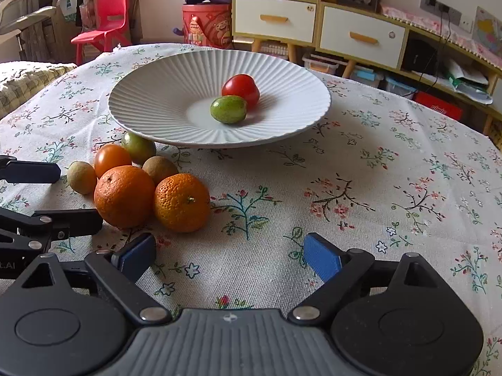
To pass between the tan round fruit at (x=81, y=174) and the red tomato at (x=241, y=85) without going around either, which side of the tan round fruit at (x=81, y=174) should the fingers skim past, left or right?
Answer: Right.
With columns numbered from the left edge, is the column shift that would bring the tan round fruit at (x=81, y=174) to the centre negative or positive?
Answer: Positive.
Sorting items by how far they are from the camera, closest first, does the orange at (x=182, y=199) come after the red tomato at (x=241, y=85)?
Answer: No.
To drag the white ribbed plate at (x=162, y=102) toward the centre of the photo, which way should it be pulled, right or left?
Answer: Right.
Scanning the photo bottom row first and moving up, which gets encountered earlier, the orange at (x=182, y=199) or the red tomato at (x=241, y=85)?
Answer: The orange.
